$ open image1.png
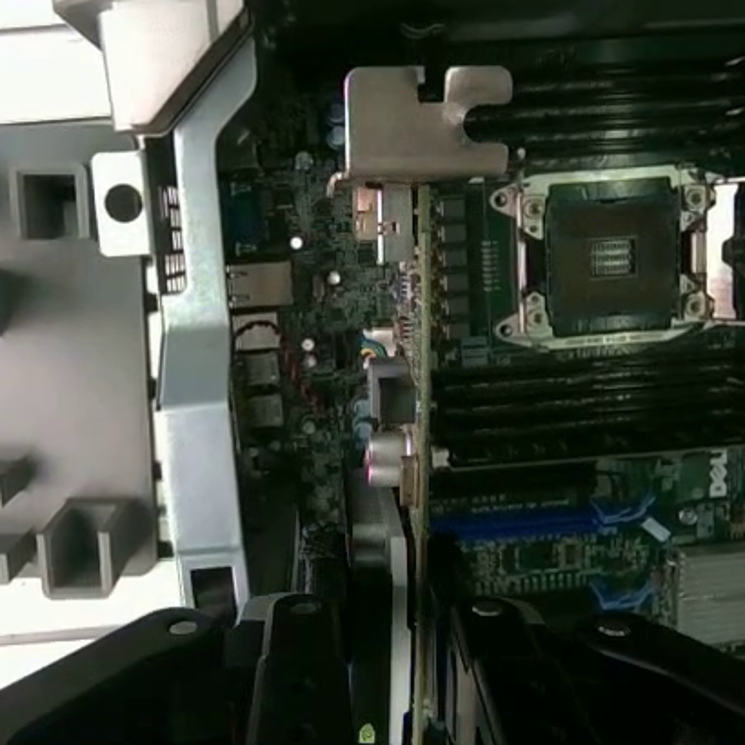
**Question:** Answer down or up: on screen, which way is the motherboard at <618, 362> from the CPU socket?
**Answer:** Down.

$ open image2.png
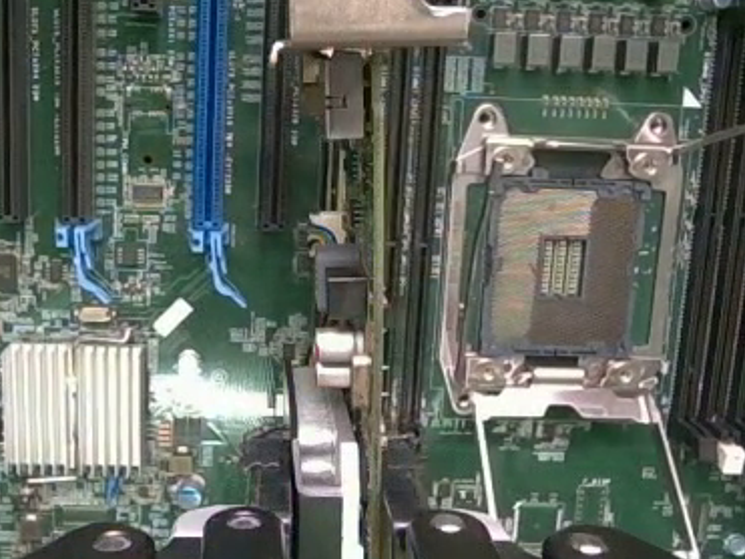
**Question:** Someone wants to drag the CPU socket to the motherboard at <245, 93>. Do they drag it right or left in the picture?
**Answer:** Left.

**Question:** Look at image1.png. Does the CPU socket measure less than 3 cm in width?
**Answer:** No.

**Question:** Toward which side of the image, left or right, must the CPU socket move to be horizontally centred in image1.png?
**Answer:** Left.

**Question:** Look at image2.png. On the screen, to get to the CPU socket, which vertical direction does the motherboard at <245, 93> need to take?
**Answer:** Down.

